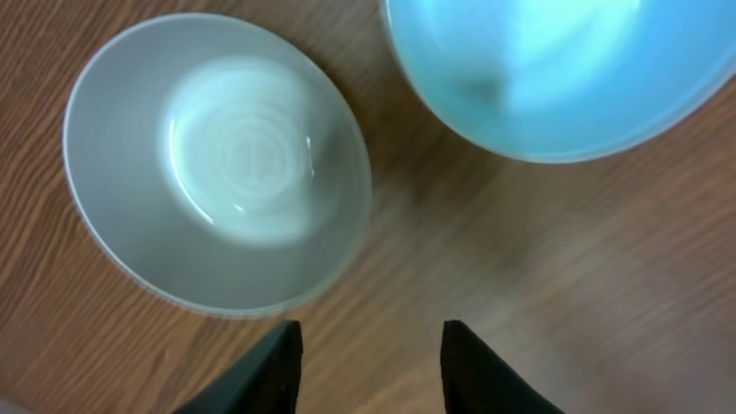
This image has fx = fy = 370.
Depth of the bowl @ <219, 167> from the viewer? In centimetres, please. Digits only. -> 18.8
How wide is the bowl @ <219, 167>, so I know how far to open the claw? In centimetres, please. Digits only. -> 13.0
